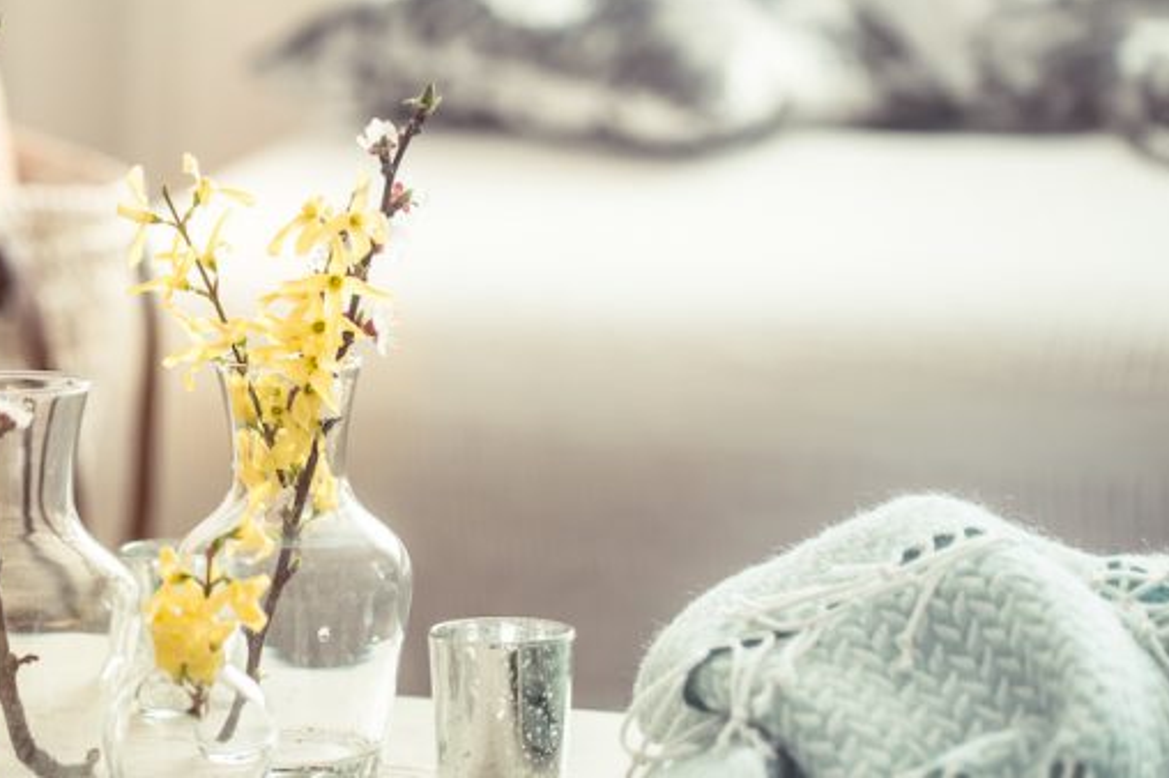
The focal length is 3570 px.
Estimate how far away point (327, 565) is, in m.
1.538
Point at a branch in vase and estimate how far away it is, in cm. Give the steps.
Location: (316, 445)
Opposite edges: (224, 740), (426, 86)
Apparent size = √((426 − 224)² + (740 − 86)²) = 684 px
Real size ≈ 28.8 cm
Depth = focal length × real size / apparent size = 3570 × 28.8 / 684 = 150.3 cm
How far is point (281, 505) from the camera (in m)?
1.520
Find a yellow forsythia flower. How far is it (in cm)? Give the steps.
Location: (199, 620)
Opposite edges: (159, 666), (256, 576)
Apparent size = √((256 − 159)² + (666 − 576)²) = 132 px
Real size ≈ 5.2 cm
Depth = focal length × real size / apparent size = 3570 × 5.2 / 132 = 140.6 cm
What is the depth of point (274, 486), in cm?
149.7
